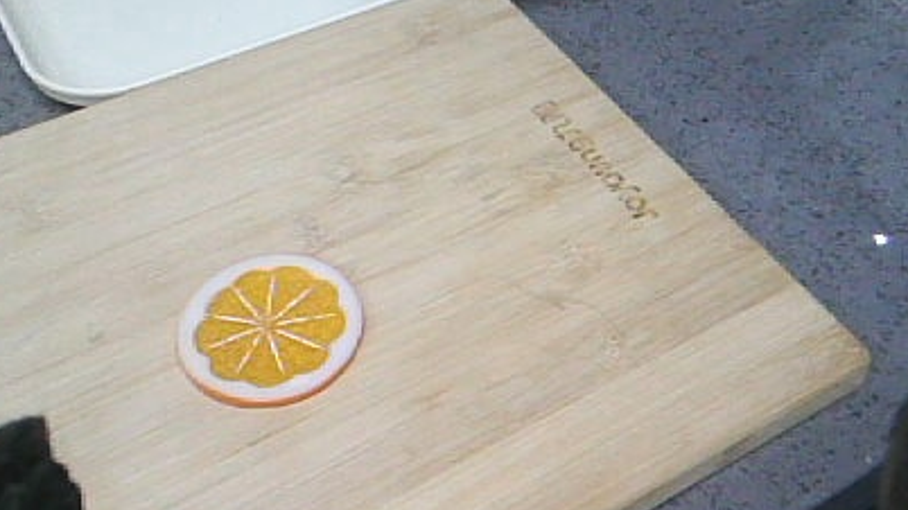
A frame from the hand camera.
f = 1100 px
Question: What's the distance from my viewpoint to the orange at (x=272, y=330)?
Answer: It's roughly 34.7 cm from the lens.

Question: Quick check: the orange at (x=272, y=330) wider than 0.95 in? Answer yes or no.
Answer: yes

